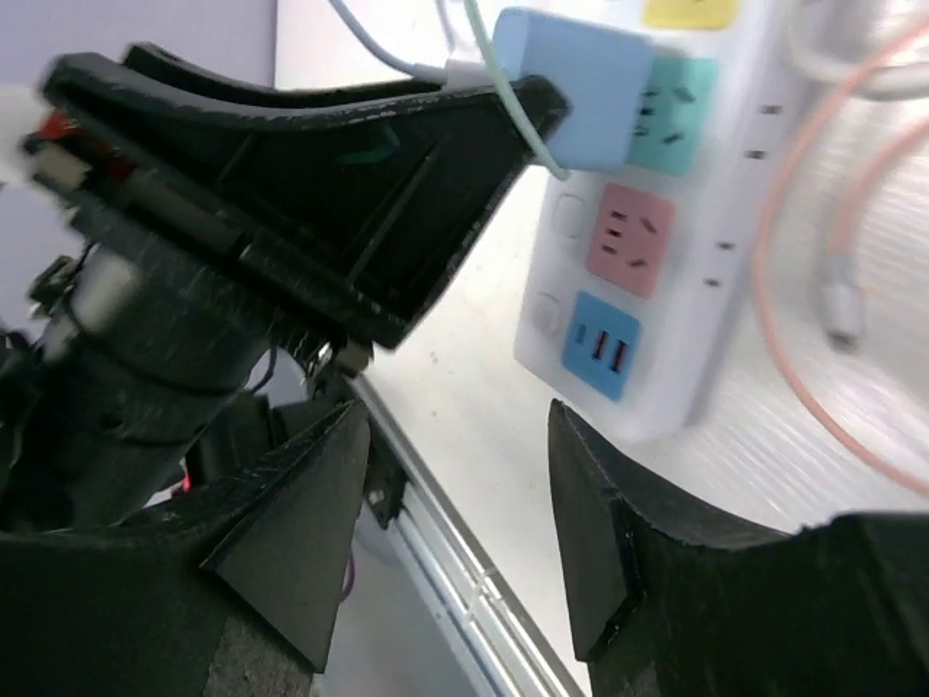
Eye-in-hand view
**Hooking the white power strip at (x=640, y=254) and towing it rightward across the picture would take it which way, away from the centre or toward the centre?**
away from the centre

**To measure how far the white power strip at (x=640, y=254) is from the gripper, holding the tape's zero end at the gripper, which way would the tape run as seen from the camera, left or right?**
right

